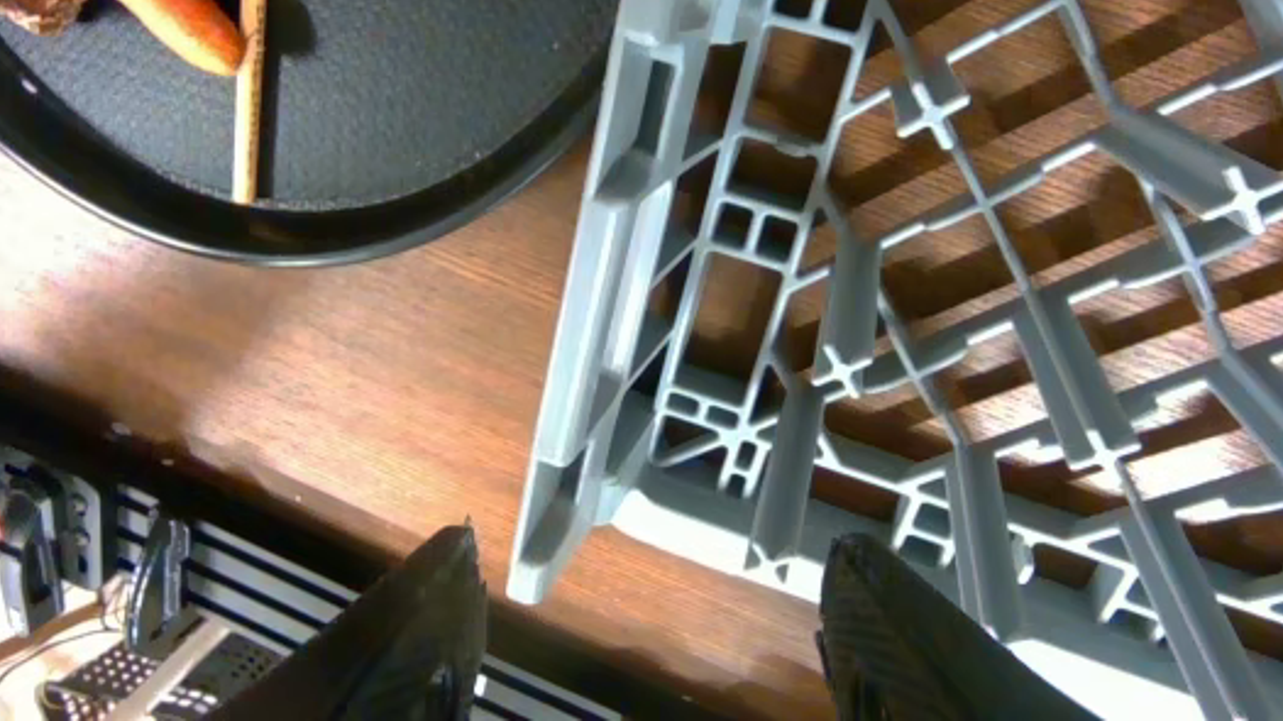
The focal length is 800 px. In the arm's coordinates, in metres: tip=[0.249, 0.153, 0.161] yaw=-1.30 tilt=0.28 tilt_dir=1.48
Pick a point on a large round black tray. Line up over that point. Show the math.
Large round black tray: pixel (441, 32)
Where the gripper would land: (789, 234)
Offset right in the image ≈ -0.117 m
Offset up in the image ≈ 0.055 m
Image right, in the arm's axes = (cos(yaw), sin(yaw)) = (cos(-1.30), sin(-1.30)) = (0.267, -0.964)
Image up, in the arm's axes = (-sin(yaw), cos(yaw)) = (0.964, 0.267)
Move = offset right × image right + offset up × image up = -0.117 × (0.267, -0.964) + 0.055 × (0.964, 0.267) = (0.022, 0.127) m
Target = tip + move = (0.249, 0.153) + (0.022, 0.127) = (0.271, 0.280) m
Distance to move = √(0.022² + 0.127²) = 0.129 m
Lined up before the move (within 0.02 m)? 0.129 ≥ 0.02, so no
